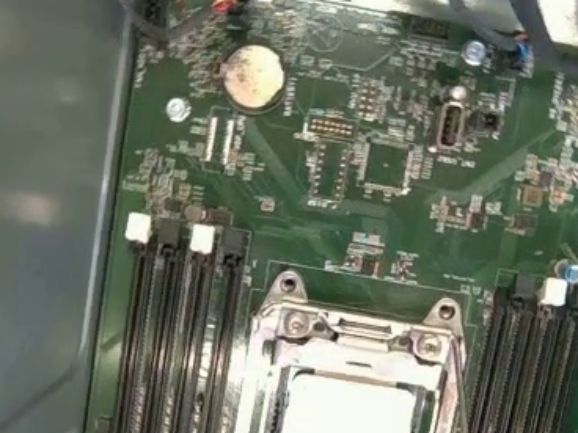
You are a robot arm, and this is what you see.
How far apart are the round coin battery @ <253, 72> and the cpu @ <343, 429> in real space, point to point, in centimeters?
The distance is about 12.5 centimeters.
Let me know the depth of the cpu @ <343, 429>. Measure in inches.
Estimated at 8.3 inches.
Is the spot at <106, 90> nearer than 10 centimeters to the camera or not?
No
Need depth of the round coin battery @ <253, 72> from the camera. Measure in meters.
The camera is 0.210 meters from the round coin battery @ <253, 72>.
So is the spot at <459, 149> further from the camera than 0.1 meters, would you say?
Yes
